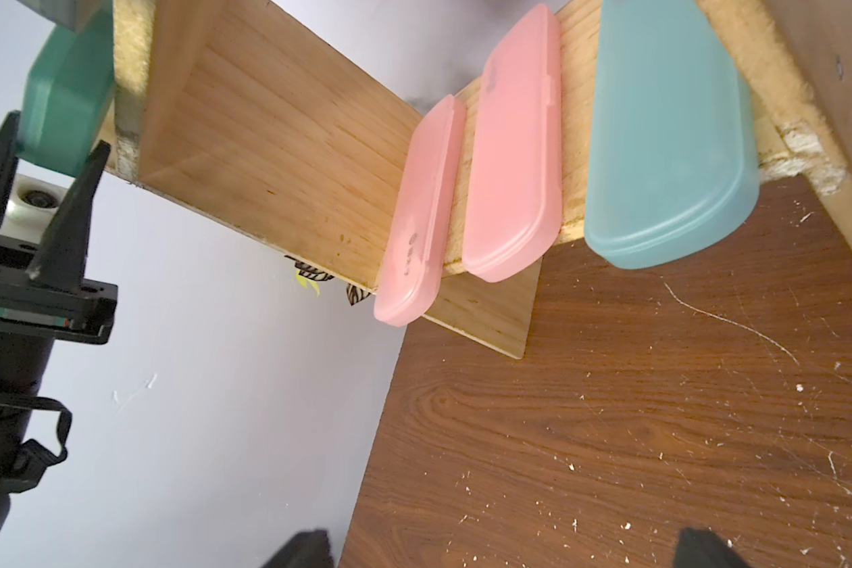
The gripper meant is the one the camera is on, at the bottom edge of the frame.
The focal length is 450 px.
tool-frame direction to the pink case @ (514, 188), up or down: Up.
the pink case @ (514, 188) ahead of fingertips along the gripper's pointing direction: 8.4 in.
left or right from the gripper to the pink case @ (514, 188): Right.
